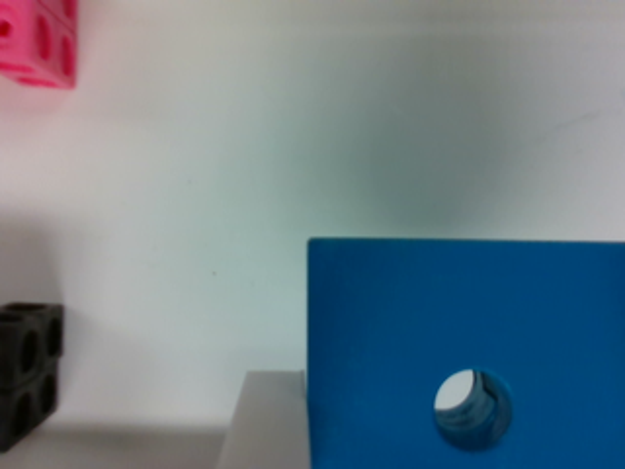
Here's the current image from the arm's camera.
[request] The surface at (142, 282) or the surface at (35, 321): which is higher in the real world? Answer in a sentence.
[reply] It's the surface at (35, 321).
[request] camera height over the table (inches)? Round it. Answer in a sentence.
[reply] It's 8 in up.
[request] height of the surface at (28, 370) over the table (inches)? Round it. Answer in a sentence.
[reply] It's 1 in up.
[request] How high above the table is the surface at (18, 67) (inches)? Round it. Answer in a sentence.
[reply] Its height is 1 in.
